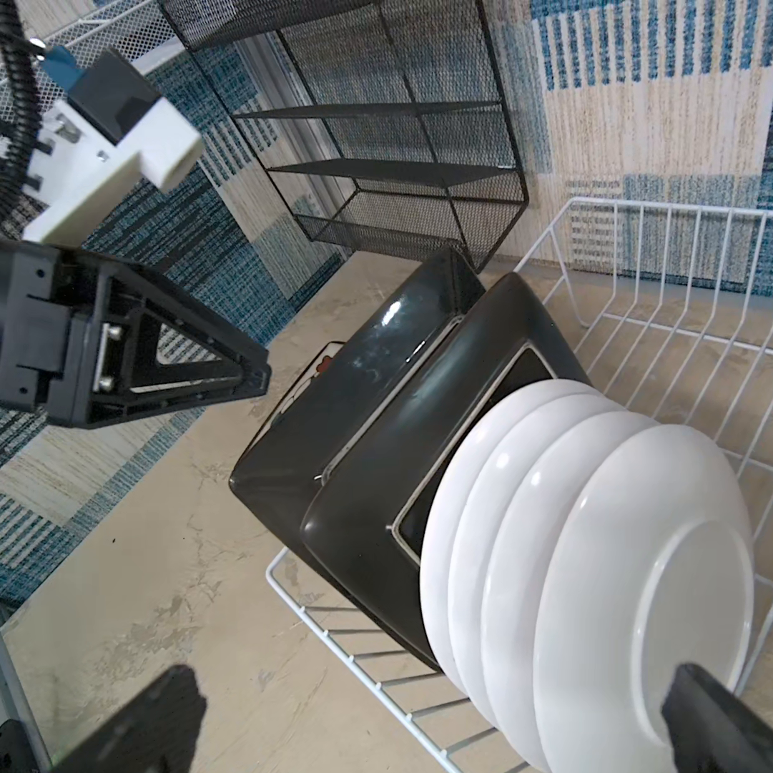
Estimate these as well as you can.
distance left right from fingers to the plate seen at (644, 606) (centimetres)? A rough figure will do. Tell me briefly.
10 centimeters to the right, approximately.
What's the approach-axis offset to the plate seen at (644, 606) from the fingertips (centimetres)? A rough figure will do. Tell me briefly.
About 10 centimeters, forward only.
